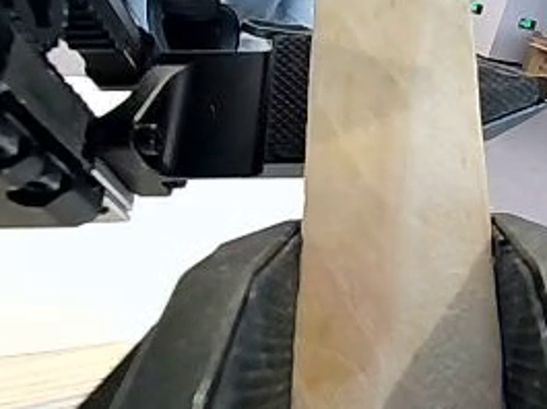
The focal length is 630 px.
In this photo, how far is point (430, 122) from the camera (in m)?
0.097

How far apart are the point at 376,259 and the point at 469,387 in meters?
0.022

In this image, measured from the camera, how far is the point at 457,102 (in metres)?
0.098

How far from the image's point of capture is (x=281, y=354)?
8.2cm

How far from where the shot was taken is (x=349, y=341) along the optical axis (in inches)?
3.31

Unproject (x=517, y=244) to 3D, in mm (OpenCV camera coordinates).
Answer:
(33, 5, 81)

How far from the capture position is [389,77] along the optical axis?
0.101 meters

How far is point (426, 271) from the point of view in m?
0.086

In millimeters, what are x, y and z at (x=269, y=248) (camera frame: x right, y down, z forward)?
(0, 6, 87)

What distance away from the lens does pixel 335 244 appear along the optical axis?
0.297ft

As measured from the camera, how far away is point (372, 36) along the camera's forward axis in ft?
0.343

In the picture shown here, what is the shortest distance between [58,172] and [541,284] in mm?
92

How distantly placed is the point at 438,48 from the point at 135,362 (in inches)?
2.68

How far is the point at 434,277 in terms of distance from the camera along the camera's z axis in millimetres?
85

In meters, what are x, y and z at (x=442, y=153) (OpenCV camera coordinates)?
(0.026, -0.008, 0.094)
